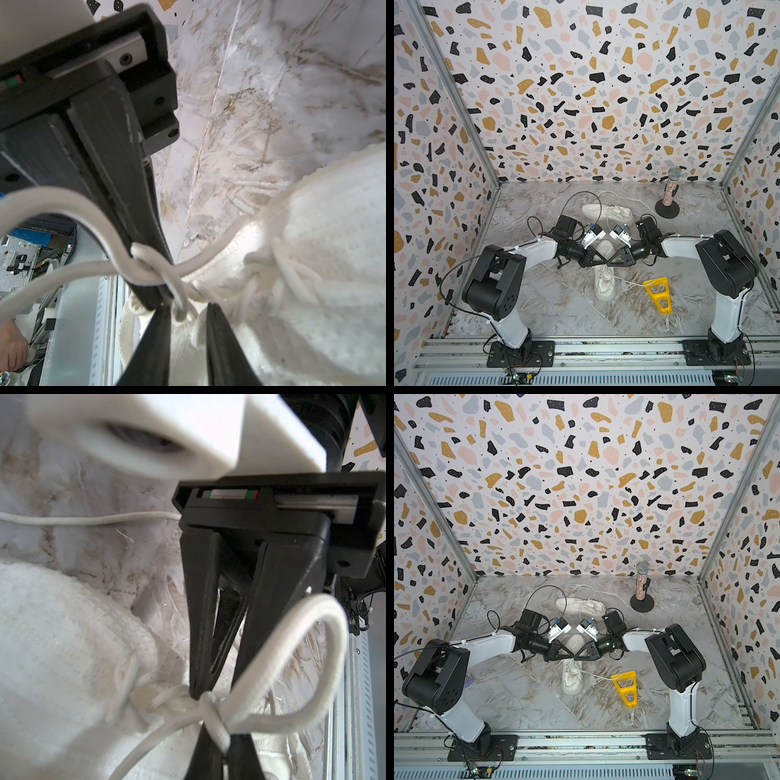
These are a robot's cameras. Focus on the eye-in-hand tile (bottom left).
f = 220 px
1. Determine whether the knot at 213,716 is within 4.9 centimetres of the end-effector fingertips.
yep
